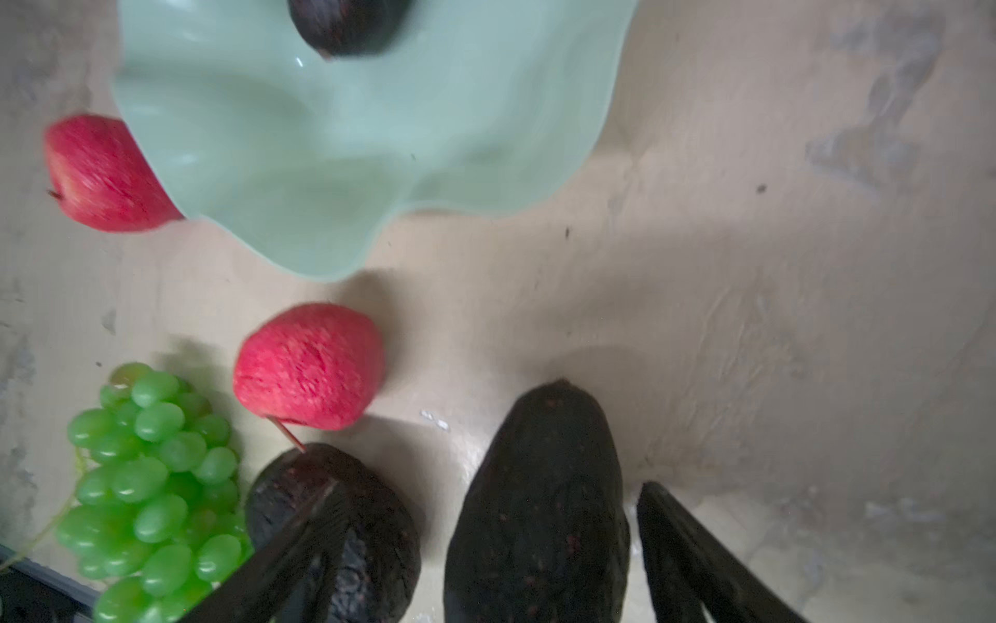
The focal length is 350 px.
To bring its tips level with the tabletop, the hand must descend 2.4 inches.
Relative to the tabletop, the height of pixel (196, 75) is 1.8 inches.
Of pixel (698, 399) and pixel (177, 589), pixel (177, 589) is higher.
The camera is 6.0 inches above the tabletop.
